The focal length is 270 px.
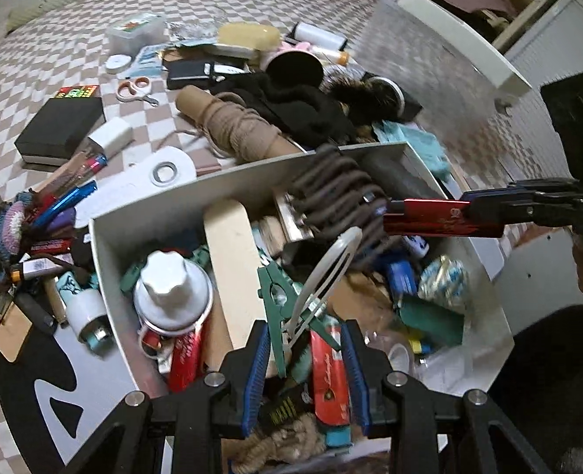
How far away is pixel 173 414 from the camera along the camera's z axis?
61 mm

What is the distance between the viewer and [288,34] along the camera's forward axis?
47.3cm

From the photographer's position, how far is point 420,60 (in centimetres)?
74.1

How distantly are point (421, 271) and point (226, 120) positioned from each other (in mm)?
255

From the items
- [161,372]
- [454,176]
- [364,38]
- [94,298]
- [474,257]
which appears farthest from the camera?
[364,38]

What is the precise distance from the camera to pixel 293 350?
164mm

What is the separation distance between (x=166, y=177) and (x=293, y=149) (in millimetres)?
135

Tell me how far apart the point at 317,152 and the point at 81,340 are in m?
0.239

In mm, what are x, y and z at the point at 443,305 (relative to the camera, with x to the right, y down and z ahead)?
(129, 56, 198)

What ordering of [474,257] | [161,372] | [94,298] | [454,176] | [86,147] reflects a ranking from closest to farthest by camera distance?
[161,372]
[94,298]
[474,257]
[86,147]
[454,176]

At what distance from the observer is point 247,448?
4.58 inches

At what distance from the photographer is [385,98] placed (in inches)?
13.82

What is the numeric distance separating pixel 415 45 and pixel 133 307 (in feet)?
4.045

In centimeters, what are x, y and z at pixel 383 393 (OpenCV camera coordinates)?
(2.7, 4.7, 6.8)

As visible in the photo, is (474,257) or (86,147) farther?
(86,147)

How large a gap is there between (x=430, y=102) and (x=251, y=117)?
0.548 metres

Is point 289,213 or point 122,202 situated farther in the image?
point 122,202

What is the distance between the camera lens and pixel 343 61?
0.459 meters

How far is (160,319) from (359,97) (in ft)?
1.254

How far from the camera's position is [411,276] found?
0.203m

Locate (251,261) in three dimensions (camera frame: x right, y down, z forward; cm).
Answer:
(-2.5, 1.5, 17.0)

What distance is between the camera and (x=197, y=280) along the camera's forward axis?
159 millimetres

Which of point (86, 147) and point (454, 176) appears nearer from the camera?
point (86, 147)
